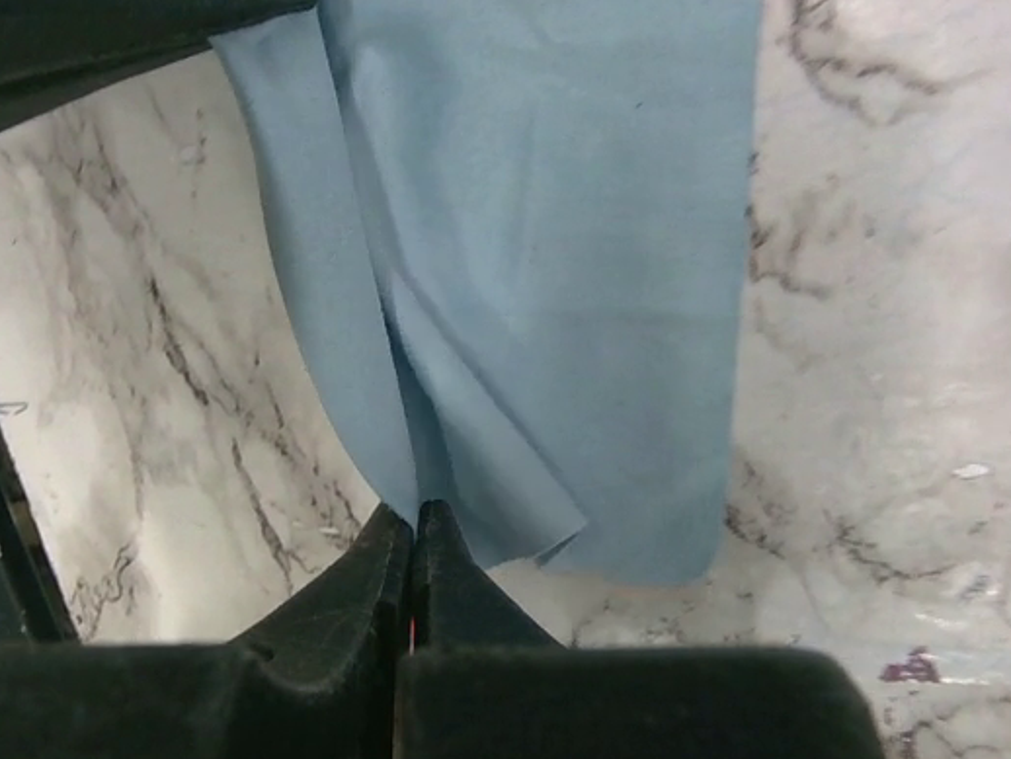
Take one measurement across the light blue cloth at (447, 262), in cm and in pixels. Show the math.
Real span ≈ 8.6 cm
Opposite edges: (276, 262), (744, 262)
Apparent span = 744 - 276 = 468 px
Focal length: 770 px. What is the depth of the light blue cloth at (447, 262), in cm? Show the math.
Distance from the camera = focal length · real span / apparent span = 770 · 8.6 / 468 = 14.1 cm
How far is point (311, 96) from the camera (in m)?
0.133
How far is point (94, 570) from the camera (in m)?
0.209
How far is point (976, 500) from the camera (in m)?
0.124
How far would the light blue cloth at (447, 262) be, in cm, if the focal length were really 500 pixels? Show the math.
Distance from the camera = focal length · real span / apparent span = 500 · 8.6 / 468 = 9.2 cm
